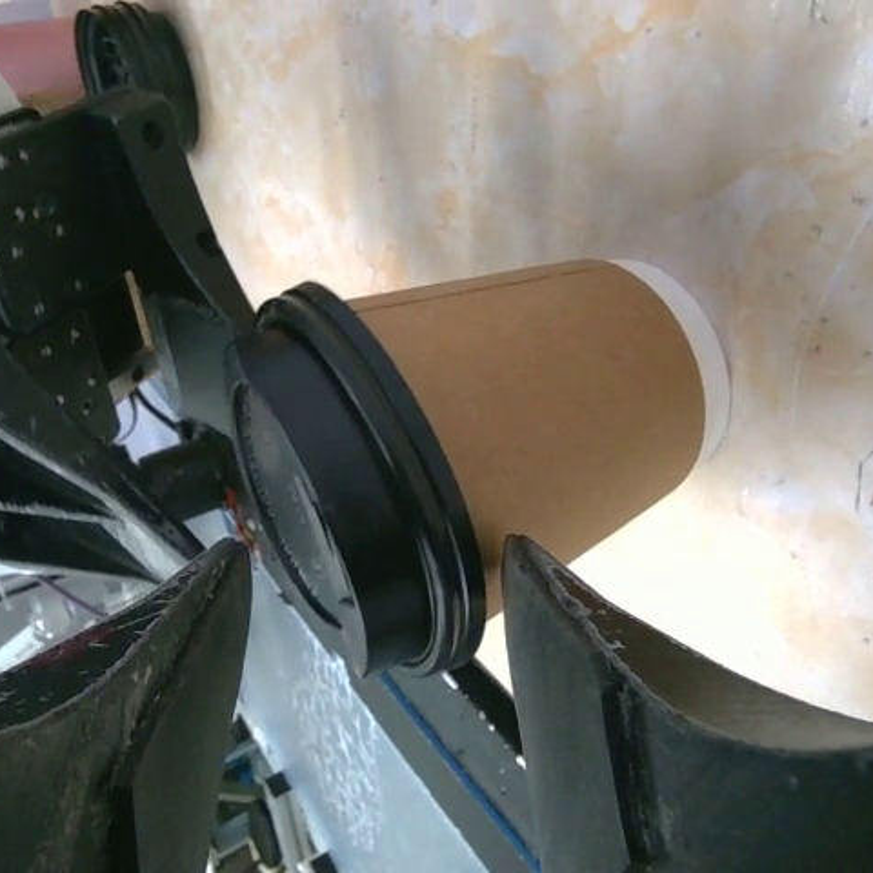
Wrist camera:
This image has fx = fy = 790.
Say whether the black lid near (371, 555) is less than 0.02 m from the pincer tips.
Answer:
yes
